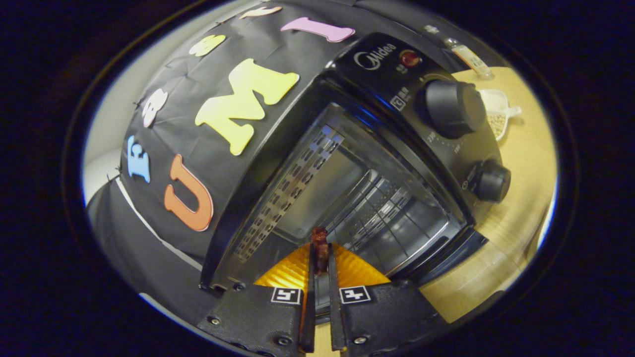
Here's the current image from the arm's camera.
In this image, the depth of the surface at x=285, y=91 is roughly 42.0 cm.
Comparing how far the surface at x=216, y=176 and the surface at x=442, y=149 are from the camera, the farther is the surface at x=216, y=176.
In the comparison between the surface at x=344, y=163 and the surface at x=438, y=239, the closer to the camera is the surface at x=438, y=239.
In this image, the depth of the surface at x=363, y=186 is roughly 29.5 cm.
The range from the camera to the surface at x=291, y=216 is 33.4 cm.
